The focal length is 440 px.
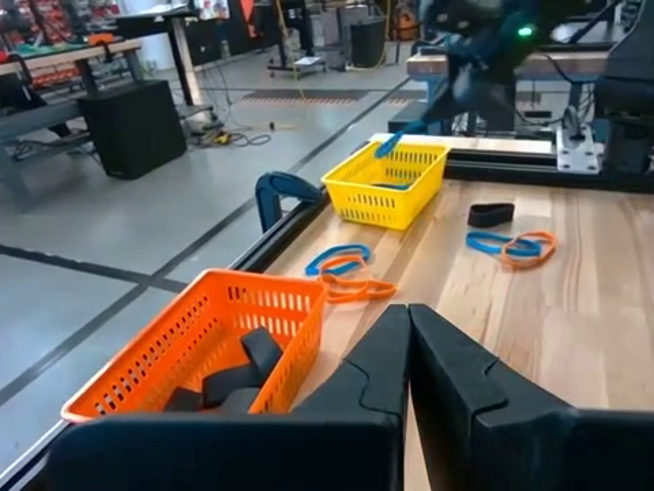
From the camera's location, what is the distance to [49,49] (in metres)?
3.199

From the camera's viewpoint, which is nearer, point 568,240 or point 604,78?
point 568,240

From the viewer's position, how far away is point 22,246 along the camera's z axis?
2.578m

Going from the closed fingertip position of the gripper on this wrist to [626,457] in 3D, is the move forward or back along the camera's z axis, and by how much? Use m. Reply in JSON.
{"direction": "back", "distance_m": 0.074}

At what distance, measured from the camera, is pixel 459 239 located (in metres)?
0.477

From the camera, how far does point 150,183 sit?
10.524ft

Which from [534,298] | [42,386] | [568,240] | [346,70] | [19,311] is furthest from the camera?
[346,70]

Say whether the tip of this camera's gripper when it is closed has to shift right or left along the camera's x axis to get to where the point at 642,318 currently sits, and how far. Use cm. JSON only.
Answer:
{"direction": "right", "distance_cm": 23.7}

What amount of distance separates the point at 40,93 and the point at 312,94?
258.2cm

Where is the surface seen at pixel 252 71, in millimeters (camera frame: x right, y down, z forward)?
(-940, -2239, 5812)

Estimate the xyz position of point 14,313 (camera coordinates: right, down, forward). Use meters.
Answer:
(-1.340, 0.292, 2.026)

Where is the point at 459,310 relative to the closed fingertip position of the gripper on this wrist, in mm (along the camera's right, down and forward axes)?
(96, 37, 269)

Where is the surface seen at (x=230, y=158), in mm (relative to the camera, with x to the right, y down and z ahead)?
(-723, -661, 3468)

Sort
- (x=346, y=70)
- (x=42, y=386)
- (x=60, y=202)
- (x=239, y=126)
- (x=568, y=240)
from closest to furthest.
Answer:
(x=568, y=240) < (x=42, y=386) < (x=60, y=202) < (x=239, y=126) < (x=346, y=70)

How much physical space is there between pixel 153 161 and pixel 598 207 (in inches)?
134.23

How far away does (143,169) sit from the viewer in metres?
3.370

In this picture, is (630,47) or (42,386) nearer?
(630,47)

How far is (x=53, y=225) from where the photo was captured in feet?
9.068

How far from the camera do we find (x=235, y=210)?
8.771 feet

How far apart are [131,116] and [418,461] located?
3.431 m

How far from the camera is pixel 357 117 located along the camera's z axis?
13.218 ft

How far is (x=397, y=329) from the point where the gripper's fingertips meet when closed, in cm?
2.2

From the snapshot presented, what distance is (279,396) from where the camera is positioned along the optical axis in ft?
0.932

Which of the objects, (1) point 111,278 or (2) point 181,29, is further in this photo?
(2) point 181,29

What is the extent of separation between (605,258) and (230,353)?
0.365 meters

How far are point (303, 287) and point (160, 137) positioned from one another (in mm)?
3456

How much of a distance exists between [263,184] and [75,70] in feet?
12.428
